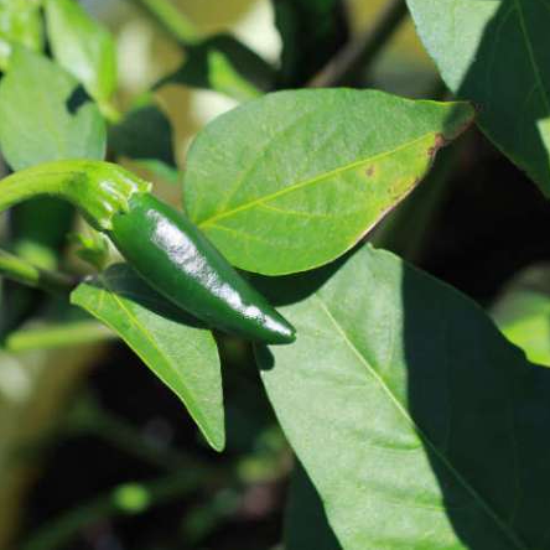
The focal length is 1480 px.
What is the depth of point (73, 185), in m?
0.262
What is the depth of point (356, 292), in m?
0.283
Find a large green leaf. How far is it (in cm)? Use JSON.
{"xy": [309, 171], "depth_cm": 26.7}
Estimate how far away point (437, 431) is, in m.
0.289
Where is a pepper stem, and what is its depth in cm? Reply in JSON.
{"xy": [65, 185], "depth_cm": 26.3}
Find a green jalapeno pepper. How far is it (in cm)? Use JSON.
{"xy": [145, 242], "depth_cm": 26.3}
